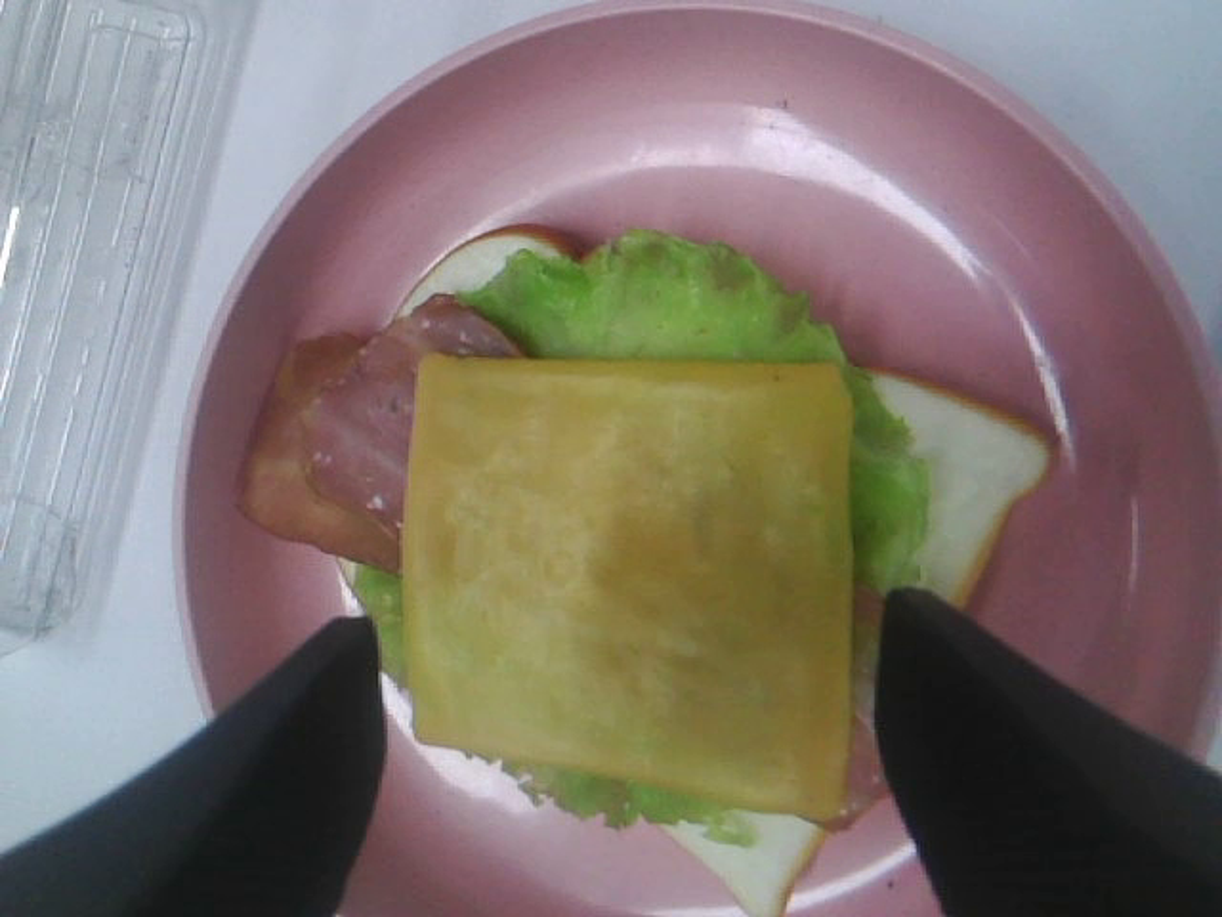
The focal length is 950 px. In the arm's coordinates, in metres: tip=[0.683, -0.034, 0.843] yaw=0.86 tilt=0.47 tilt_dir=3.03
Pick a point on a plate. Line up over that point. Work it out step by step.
Plate: at (799, 134)
Spot straight below the gripper: (677, 612)
Gap right in the image ~ 0.017 m
Gap up in the image ~ 0.092 m
Image right, in the arm's axes = (cos(yaw), sin(yaw)) = (cos(0.86), sin(0.86)) = (0.652, 0.758)
Image up, in the arm's axes = (-sin(yaw), cos(yaw)) = (-0.758, 0.652)
Move = gap right * image right + gap up * image up = 0.017 * (0.652, 0.758) + 0.092 * (-0.758, 0.652) = (-0.059, 0.073) m
New position = tip + move = (0.683, -0.034) + (-0.059, 0.073) = (0.624, 0.039) m
Distance to move = sqrt((-0.059)**2 + 0.073**2) = 0.094 m
Already lined up (within 0.02 m)? 0.094 >= 0.02, so no
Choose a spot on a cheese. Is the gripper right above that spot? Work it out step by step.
Cheese: at (631, 549)
Spot straight below the gripper: (677, 612)
Gap right in the image ~ -0.008 m
Gap up in the image ~ 0.011 m
Image right, in the arm's axes = (cos(yaw), sin(yaw)) = (cos(0.86), sin(0.86)) = (0.652, 0.758)
Image up, in the arm's axes = (-sin(yaw), cos(yaw)) = (-0.758, 0.652)
Move = gap right * image right + gap up * image up = -0.008 * (0.652, 0.758) + 0.011 * (-0.758, 0.652) = (-0.014, 0.001) m
New position = tip + move = (0.683, -0.034) + (-0.014, 0.001) = (0.669, -0.033) m
Distance to move = sqrt((-0.014)**2 + 0.001**2) = 0.014 m
Lined up (within 0.02 m)? 0.014 < 0.02, so yes
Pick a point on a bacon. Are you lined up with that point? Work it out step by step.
Bacon: at (325, 476)
Spot straight below the gripper: (677, 612)
Gap right in the image ~ -0.076 m
Gap up in the image ~ 0.021 m
Image right, in the arm's axes = (cos(yaw), sin(yaw)) = (cos(0.86), sin(0.86)) = (0.652, 0.758)
Image up, in the arm's axes = (-sin(yaw), cos(yaw)) = (-0.758, 0.652)
Move = gap right * image right + gap up * image up = -0.076 * (0.652, 0.758) + 0.021 * (-0.758, 0.652) = (-0.065, -0.044) m
New position = tip + move = (0.683, -0.034) + (-0.065, -0.044) = (0.618, -0.078) m
Distance to move = sqrt((-0.065)**2 + (-0.044)**2) = 0.078 m
Lined up (within 0.02 m)? 0.078 >= 0.02, so no
